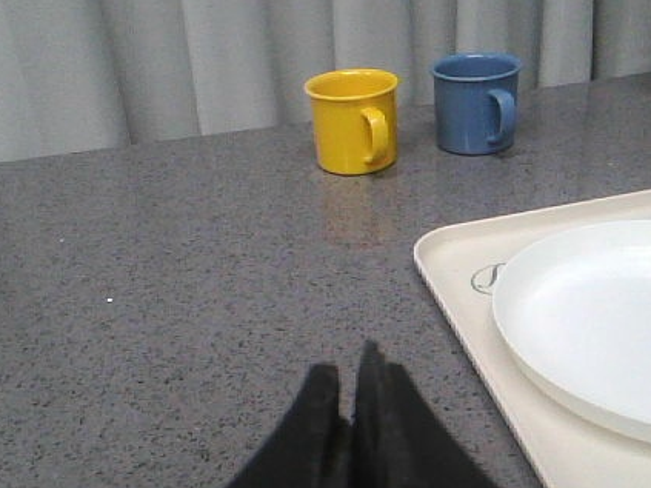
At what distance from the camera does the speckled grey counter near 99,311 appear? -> The camera is 46.3cm from the speckled grey counter near 99,311.
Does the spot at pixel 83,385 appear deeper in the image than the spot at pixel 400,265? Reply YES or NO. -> NO
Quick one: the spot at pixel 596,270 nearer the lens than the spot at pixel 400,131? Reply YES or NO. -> YES
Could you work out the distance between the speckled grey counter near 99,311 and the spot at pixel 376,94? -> Roughly 25.8cm in a straight line.
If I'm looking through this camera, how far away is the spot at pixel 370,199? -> 56.9cm, roughly.
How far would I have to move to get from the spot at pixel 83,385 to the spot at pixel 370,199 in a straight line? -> 25.6cm
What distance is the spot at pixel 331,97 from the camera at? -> Its depth is about 58.3cm.
